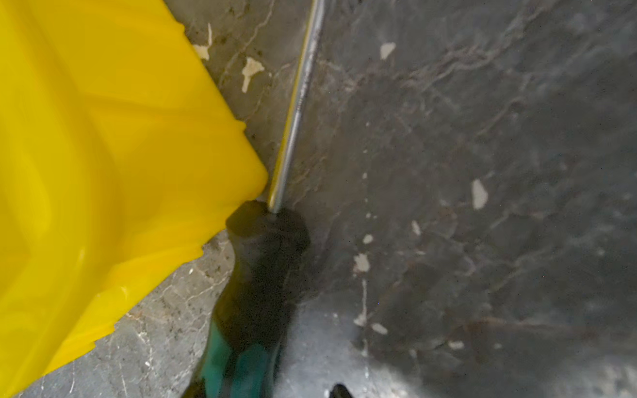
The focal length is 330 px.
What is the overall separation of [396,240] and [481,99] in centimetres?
4.2

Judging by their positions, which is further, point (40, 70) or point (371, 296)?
point (371, 296)

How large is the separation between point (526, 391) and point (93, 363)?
0.203 metres

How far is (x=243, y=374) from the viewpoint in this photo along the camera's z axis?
0.323 feet

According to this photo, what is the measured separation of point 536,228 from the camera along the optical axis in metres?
0.091

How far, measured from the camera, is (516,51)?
0.290 ft

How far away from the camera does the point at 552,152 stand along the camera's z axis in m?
0.088

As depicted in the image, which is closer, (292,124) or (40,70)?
(40,70)

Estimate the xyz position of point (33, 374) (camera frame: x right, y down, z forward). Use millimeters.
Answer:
(-64, 37, 64)

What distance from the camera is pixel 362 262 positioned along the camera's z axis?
0.351 ft

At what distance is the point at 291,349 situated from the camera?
0.394 ft

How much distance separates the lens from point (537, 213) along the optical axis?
90 mm

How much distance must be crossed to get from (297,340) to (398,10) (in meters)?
0.105

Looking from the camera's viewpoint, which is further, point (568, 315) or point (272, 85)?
point (272, 85)

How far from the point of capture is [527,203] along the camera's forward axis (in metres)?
0.091

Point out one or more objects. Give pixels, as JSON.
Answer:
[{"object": "screwdriver", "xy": [254, 303]}]

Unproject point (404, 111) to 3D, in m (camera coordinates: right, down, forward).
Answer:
(0.024, -0.023, 0.098)
